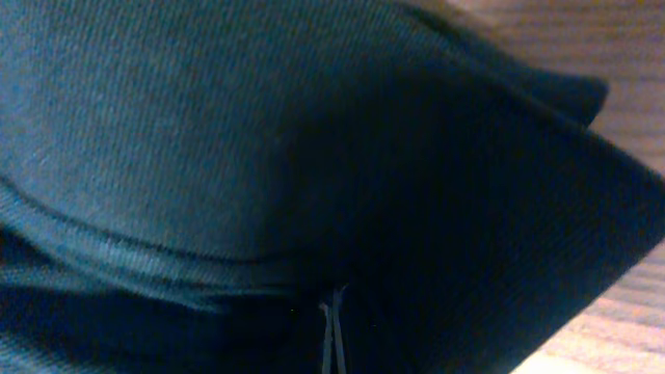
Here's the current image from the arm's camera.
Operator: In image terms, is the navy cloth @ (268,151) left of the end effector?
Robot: yes
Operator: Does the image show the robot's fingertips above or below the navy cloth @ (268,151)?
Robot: Below.
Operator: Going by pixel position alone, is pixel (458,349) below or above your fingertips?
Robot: Below.
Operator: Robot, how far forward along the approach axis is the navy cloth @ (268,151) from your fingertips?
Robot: Approx. 1.7 cm.
